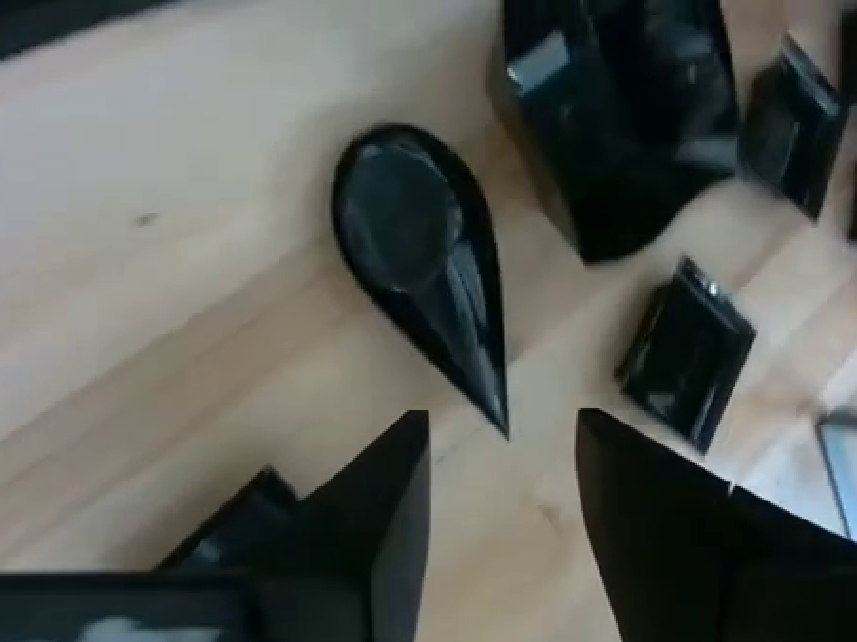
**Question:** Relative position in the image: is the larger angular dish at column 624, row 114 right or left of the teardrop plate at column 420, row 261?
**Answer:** Right

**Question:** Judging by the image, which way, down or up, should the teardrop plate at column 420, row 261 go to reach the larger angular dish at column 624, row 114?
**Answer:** Up

